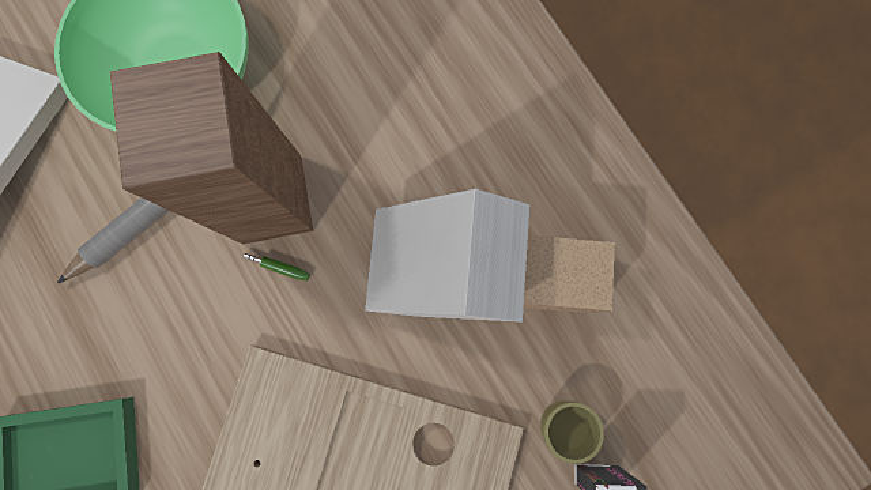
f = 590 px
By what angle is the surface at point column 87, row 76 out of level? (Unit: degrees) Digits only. 57
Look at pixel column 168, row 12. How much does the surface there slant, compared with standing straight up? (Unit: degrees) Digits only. 55
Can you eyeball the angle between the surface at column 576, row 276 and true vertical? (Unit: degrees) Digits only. 90
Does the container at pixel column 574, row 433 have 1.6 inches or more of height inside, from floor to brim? no
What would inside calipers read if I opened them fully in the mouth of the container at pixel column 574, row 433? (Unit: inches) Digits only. 1.3
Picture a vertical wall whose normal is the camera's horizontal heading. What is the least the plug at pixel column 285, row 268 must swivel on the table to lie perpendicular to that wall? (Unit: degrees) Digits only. 67
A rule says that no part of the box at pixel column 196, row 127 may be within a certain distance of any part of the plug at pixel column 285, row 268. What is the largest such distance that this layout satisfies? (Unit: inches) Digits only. 0.3
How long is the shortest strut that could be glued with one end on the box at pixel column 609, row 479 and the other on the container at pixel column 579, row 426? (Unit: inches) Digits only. 0.2
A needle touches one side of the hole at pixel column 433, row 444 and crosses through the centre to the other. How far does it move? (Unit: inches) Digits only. 1.1
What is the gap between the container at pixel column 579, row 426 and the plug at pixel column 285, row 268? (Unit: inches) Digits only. 7.4
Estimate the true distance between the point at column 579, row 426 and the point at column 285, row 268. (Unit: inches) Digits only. 9.1
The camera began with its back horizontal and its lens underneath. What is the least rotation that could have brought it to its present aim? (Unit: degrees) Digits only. 9
